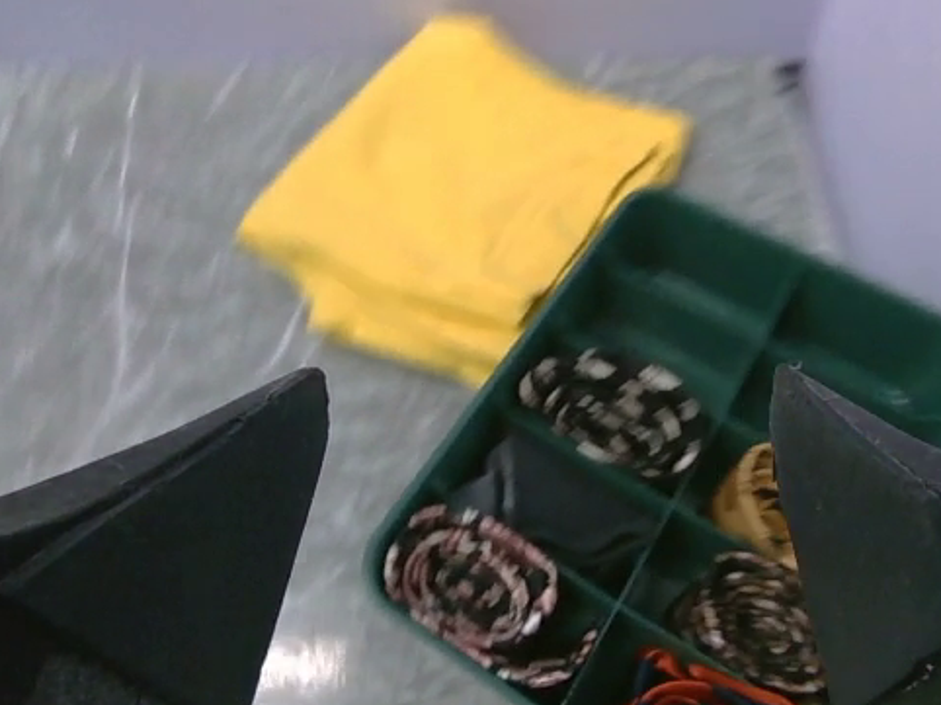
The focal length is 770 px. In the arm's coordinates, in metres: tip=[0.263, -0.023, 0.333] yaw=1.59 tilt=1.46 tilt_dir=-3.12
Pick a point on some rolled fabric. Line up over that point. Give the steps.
Rolled fabric: pixel (613, 407)
Spot straight below the gripper: (556, 636)
Gap right in the image ≈ 0.030 m
Gap up in the image ≈ 0.122 m
Image right, in the arm's axes = (cos(yaw), sin(yaw)) = (cos(1.59), sin(1.59)) = (-0.019, 1.000)
Image up, in the arm's axes = (-sin(yaw), cos(yaw)) = (-1.000, -0.019)
Move = gap right × image right + gap up × image up = 0.030 × (-0.019, 1.000) + 0.122 × (-1.000, -0.019) = (-0.123, 0.028) m
New position = tip + move = (0.263, -0.023) + (-0.123, 0.028) = (0.140, 0.005) m
Distance to move = √((-0.123)² + 0.028²) = 0.126 m
Lined up before the move (within 0.02 m)? 0.126 ≥ 0.02, so no
